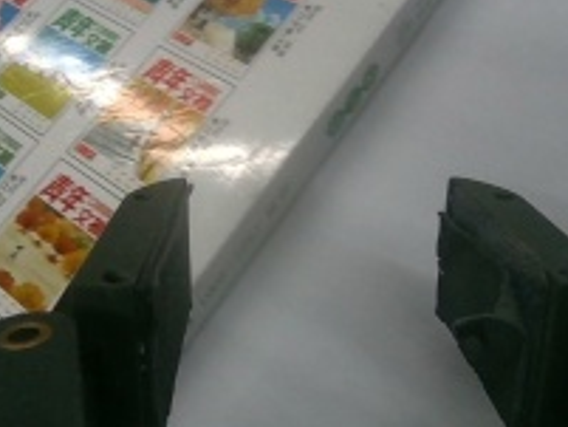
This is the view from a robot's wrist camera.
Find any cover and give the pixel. x=18, y=29
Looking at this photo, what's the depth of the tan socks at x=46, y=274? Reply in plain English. I can't spot any tan socks.
